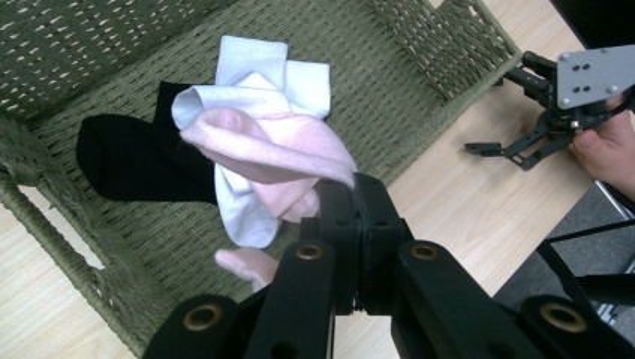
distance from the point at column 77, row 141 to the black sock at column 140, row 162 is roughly 7 centimeters
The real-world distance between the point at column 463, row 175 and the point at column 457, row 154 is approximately 3 centimeters.
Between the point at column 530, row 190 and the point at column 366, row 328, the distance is 27 centimeters.
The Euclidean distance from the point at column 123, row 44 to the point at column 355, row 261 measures 33 centimeters.
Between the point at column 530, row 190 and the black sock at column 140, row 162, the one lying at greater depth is the point at column 530, row 190.
